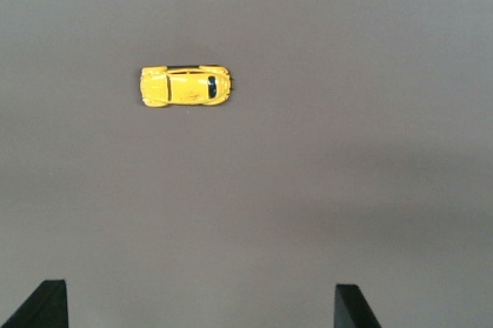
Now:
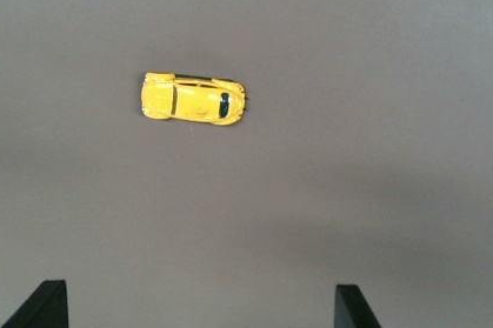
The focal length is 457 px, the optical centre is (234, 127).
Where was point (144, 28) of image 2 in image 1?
[135, 30]
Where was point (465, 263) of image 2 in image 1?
[442, 200]
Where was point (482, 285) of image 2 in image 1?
[460, 217]
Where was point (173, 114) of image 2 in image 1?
[170, 100]
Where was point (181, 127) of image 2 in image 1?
[179, 111]
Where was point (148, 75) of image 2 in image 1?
[144, 70]
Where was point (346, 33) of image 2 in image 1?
[309, 11]
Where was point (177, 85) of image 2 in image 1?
[169, 75]
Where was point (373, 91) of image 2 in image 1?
[340, 58]
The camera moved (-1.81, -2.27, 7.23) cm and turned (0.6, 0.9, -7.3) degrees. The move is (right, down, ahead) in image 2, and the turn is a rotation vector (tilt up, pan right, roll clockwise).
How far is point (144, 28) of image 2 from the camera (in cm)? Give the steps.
Match in image 1: (135, 30)
Lens distortion: small
With the camera's turn undone = (135, 30) rotated by (-0.6, -0.9, 7.3) degrees = (141, 22)
Parallax in y = 22 − 28 = -6 px, too small to triangulate
Estimated depth ≈ 46.9 cm
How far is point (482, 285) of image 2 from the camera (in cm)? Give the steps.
Match in image 1: (460, 217)
Lens distortion: small
With the camera's turn undone = (460, 217) rotated by (-0.6, -0.9, 7.3) degrees = (438, 249)
Parallax in x = 438 − 482 = -44 px
Pixels from centre = 438 − 234 = 204 px
Depth = (focal length × move right − pixels from centre × move ahead) ÷ parallax = (457 × (-1.81) − 204 × 7.23) ÷ (-44) = (-827.17 − 1474.92) ÷ (-44) = -2302.09 ÷ (-44) = 52.3 cm
